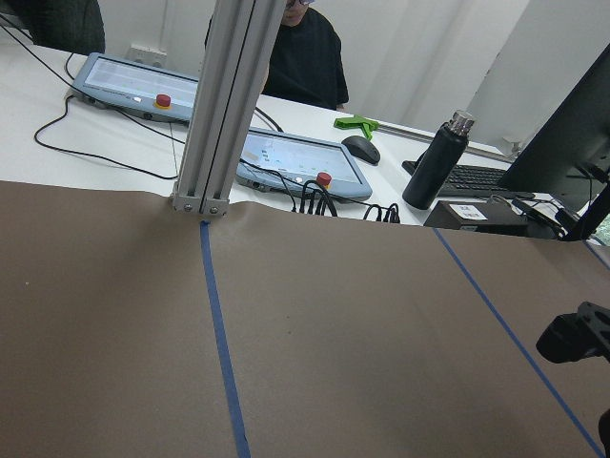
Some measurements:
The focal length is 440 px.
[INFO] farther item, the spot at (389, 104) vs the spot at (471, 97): the spot at (389, 104)
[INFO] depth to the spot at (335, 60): 59 inches
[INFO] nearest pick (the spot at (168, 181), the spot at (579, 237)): the spot at (168, 181)
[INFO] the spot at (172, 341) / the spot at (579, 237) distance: 39 inches
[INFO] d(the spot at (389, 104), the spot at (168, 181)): 83 inches
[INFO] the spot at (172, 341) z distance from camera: 16 inches
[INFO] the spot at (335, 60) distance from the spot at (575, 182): 33 inches
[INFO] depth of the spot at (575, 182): 40 inches
